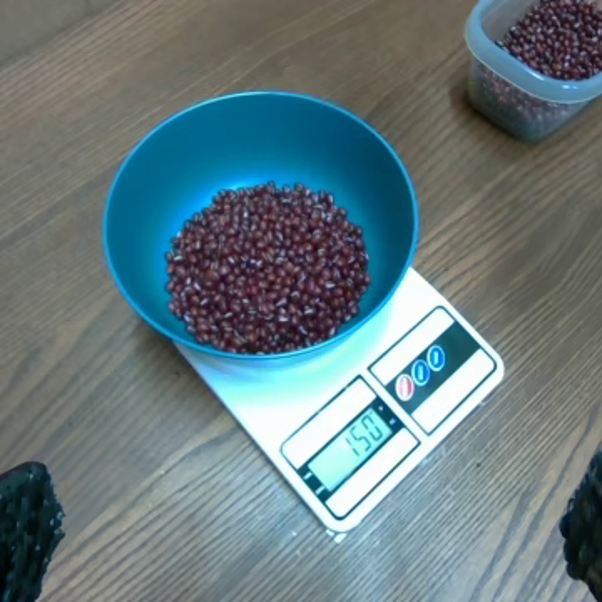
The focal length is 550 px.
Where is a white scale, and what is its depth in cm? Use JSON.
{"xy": [348, 410], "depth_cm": 33.0}
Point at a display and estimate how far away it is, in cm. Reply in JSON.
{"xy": [357, 443], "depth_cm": 32.4}
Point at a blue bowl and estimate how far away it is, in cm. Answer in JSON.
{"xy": [248, 139], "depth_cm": 34.8}
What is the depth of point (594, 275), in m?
0.40
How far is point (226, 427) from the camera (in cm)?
34.3
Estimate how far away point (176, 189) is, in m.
0.34
